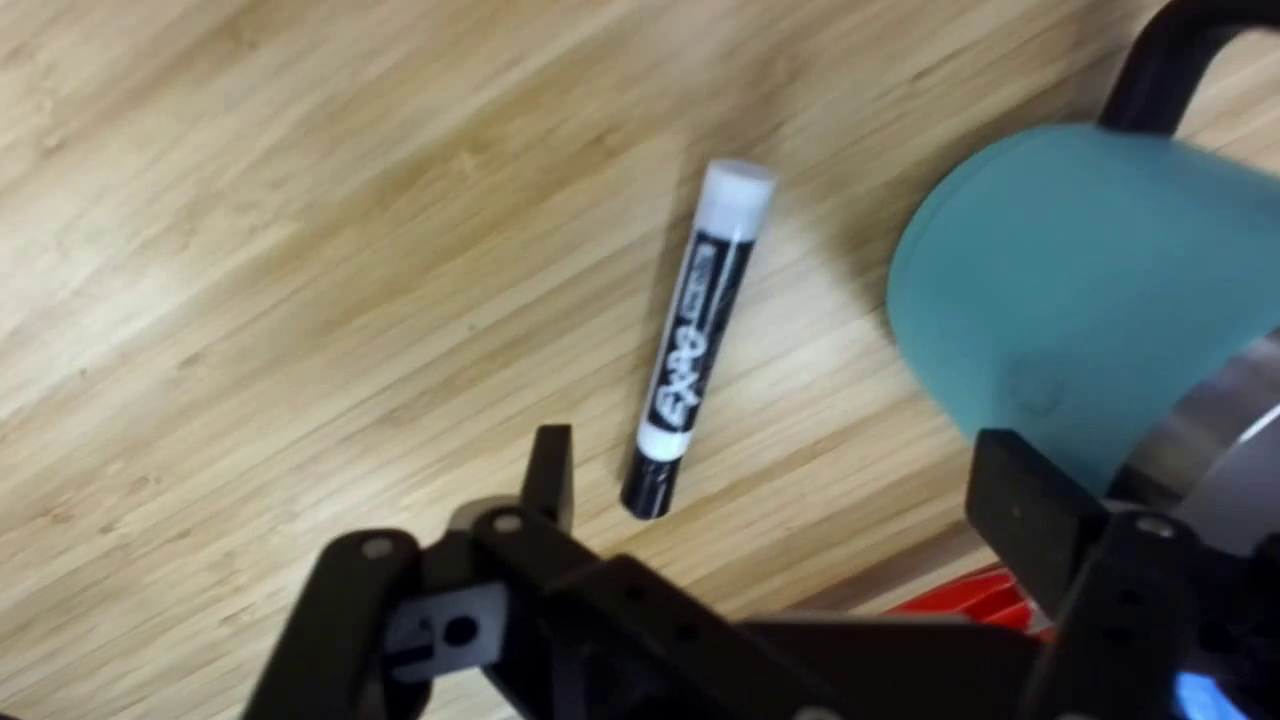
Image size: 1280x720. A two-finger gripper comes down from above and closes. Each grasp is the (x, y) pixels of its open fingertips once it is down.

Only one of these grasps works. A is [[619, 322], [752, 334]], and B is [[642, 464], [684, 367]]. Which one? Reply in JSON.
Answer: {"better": "A", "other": "too_narrow"}

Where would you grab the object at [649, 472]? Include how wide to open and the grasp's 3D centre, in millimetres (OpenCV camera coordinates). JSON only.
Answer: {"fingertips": [[619, 347], [737, 362]], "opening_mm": 39, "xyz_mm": [12, -3, 235]}

